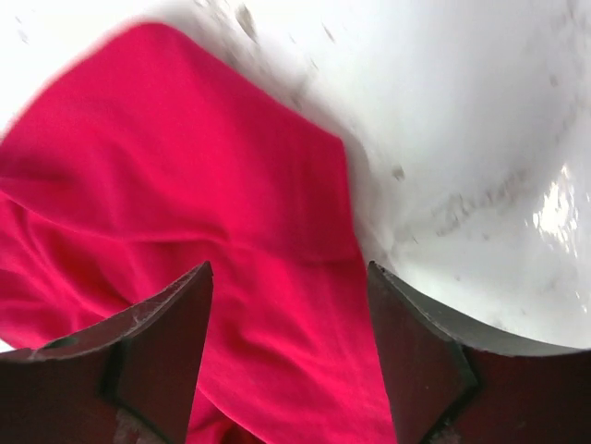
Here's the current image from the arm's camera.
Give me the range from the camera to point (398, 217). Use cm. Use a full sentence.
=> In camera coordinates, point (398, 217) has a depth of 15.4cm.
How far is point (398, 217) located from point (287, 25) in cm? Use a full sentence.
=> Measured point to point, point (398, 217) and point (287, 25) are 9.4cm apart.
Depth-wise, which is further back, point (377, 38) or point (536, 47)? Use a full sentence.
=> When point (377, 38) and point (536, 47) are compared by camera distance, the farther is point (377, 38).
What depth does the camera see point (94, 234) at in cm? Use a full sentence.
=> The camera's distance to point (94, 234) comes out to 21.8cm.
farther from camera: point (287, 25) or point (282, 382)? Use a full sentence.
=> Between point (287, 25) and point (282, 382), the greater distance from the camera belongs to point (282, 382).
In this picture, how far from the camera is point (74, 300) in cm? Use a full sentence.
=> Looking through the camera, point (74, 300) is about 30.2cm away.
